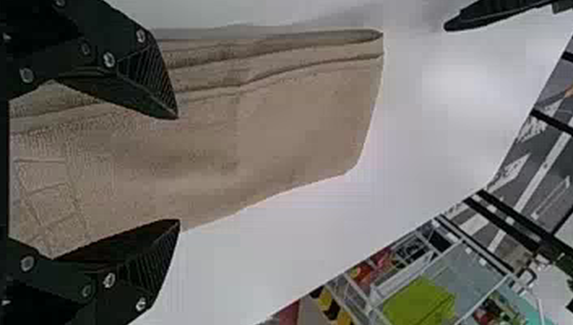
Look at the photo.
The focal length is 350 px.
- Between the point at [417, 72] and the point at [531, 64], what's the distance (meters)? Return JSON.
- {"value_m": 0.389}
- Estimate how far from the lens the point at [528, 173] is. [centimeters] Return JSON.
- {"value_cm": 467.4}
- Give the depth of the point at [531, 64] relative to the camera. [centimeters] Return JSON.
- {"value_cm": 69.7}
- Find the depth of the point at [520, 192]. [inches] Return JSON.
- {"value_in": 198.0}
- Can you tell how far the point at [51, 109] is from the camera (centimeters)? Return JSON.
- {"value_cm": 25.5}
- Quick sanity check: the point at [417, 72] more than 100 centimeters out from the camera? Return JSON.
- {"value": false}
